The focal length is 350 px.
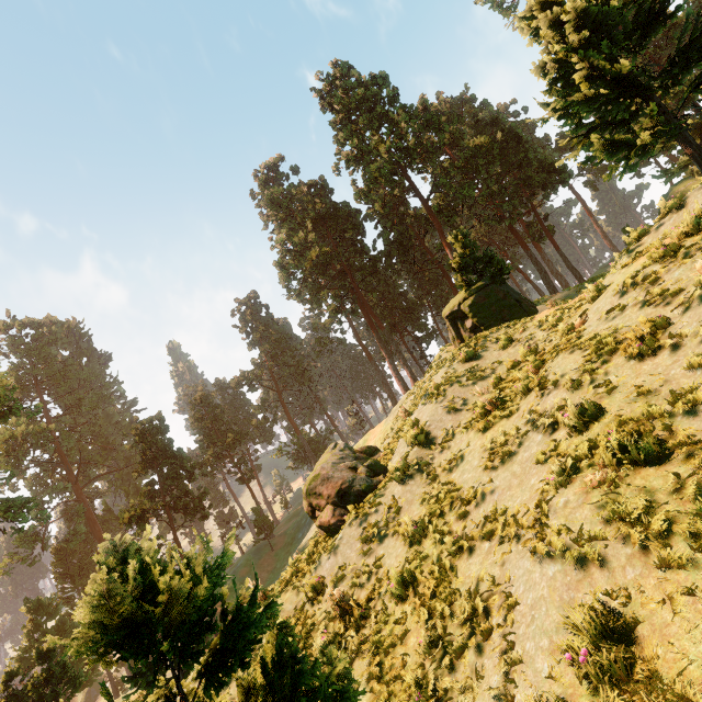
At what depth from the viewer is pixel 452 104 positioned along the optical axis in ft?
196

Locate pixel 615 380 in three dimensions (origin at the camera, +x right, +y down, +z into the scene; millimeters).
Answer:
(4770, 523, 6320)

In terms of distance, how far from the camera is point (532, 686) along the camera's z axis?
3803 millimetres

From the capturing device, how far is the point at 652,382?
18.4 ft

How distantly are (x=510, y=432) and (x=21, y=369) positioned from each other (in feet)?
267

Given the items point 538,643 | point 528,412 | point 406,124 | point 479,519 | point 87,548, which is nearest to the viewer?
point 538,643

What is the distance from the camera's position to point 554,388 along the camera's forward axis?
754 cm

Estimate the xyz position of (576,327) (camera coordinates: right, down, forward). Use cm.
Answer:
(586, -61, 913)

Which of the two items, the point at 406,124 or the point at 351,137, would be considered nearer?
the point at 406,124

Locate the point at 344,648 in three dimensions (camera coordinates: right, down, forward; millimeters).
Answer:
(-128, 6307, 7434)

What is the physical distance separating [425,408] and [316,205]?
36772mm

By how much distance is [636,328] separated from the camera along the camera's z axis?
21.3ft

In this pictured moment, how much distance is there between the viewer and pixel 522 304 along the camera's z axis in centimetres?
1891

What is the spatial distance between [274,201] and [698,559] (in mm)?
52519

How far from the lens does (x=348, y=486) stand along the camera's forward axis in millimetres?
12180

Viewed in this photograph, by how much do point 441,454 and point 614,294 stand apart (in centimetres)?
596

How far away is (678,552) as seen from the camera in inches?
140

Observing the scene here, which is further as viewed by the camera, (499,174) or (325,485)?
(499,174)

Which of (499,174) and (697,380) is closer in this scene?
(697,380)

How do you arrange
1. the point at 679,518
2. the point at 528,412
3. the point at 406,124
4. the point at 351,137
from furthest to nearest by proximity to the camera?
the point at 351,137 > the point at 406,124 > the point at 528,412 > the point at 679,518

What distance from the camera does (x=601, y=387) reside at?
6457 millimetres

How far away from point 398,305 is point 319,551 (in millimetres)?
45887

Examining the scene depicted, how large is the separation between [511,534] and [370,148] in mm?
34503
